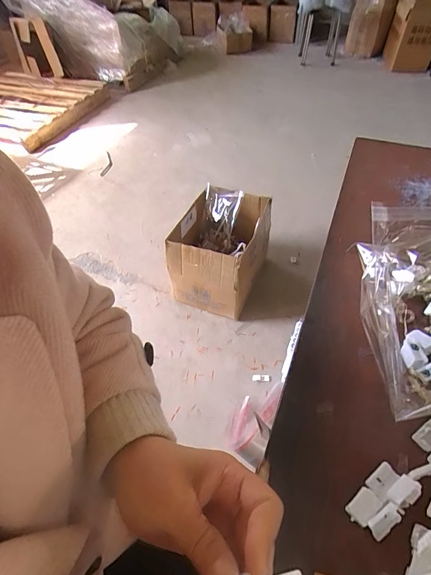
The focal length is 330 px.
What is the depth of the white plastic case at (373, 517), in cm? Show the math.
Edge pixels: (353, 497), (392, 528)
Actual size: about 4.1 cm
Size in the image = sqrt((392 - 353)^2 + (528 - 497)^2) = 50 px
Distance from the camera = focal length * actual size / size in the image = 330 * 4.1 / 50 = 27.1 cm
